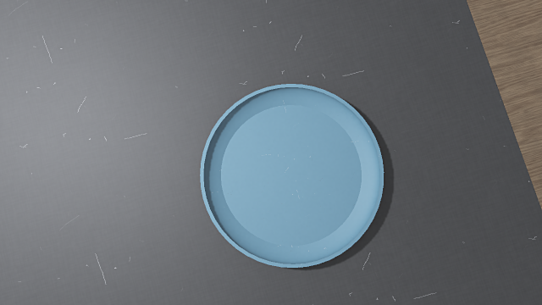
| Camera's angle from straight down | 6 deg |
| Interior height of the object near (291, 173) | 1.1 centimeters |
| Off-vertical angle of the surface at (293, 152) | 90 deg |
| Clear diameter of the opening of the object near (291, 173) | 15.5 centimeters |
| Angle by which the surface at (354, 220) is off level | 28 deg |
